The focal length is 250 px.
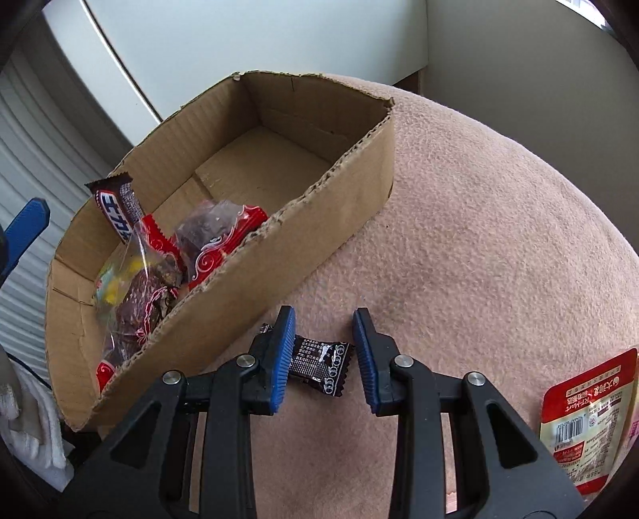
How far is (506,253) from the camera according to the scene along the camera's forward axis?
11.2 cm

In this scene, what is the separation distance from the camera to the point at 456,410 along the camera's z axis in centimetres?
6.0

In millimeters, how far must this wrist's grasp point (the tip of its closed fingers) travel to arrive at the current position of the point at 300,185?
87

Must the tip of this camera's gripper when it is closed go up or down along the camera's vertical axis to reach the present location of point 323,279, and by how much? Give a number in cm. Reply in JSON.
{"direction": "up", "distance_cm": 2.2}

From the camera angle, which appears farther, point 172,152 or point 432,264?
point 172,152

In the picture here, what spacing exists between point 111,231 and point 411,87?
716 mm

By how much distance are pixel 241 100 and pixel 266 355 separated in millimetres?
196

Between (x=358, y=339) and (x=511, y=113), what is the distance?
2.138ft

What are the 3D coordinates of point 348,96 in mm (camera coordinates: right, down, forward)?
(14, -78, 106)

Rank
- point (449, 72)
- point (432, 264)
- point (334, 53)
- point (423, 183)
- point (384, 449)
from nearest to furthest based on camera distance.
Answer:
point (384, 449) < point (432, 264) < point (423, 183) < point (334, 53) < point (449, 72)

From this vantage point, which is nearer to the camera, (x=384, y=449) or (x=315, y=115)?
(x=384, y=449)

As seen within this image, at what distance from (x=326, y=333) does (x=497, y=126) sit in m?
0.67

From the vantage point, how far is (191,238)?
12.1 centimetres

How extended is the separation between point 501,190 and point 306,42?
0.31 m

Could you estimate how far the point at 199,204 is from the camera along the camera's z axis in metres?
0.17

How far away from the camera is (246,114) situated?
7.27 inches

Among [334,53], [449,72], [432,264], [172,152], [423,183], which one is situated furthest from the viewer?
[449,72]

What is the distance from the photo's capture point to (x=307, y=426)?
3.76 inches

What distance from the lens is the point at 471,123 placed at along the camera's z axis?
161mm

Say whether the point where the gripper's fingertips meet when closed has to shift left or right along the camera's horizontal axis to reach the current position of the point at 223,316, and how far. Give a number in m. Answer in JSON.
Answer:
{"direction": "left", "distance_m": 0.041}

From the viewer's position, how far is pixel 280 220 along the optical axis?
2.95 inches

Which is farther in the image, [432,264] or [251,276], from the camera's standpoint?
[432,264]

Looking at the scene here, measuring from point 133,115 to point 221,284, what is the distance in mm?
224

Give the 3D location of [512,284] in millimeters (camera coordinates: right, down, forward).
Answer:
(105, 18, 104)

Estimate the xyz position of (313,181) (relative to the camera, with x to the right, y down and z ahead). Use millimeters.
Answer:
(-5, -47, 158)

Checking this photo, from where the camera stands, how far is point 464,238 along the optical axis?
12.2 centimetres

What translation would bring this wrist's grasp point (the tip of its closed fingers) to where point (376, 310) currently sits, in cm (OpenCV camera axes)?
(2.6, -0.8, -1.3)
